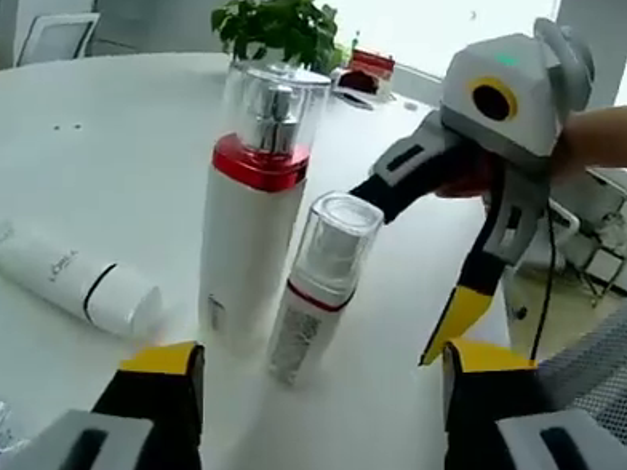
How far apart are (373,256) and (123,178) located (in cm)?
28.1

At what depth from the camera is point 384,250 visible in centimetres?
35.0

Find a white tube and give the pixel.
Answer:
(71, 277)

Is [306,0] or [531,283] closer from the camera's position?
[306,0]

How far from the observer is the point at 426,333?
26.1 cm

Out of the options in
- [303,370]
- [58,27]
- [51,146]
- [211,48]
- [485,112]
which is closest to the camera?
[485,112]

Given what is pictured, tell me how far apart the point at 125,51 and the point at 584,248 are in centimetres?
447.0

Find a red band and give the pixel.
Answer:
(319, 299)

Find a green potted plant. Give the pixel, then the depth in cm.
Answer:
(279, 24), 73.7 cm

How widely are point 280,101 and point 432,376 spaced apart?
212mm

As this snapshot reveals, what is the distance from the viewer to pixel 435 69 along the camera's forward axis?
204.2cm

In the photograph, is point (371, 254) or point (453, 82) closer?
point (453, 82)

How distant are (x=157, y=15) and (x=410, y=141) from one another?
319.0 centimetres

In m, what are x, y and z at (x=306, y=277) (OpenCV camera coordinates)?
(-0.003, 0.018, 0.144)

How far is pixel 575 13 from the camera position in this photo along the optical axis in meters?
1.419

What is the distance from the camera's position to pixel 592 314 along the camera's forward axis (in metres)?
1.722

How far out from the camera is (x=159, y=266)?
246mm

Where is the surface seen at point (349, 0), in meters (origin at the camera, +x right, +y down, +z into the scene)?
(0.248, -1.659, 1.981)

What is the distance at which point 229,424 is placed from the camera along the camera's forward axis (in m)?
0.163

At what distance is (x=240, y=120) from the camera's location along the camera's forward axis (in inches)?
5.31
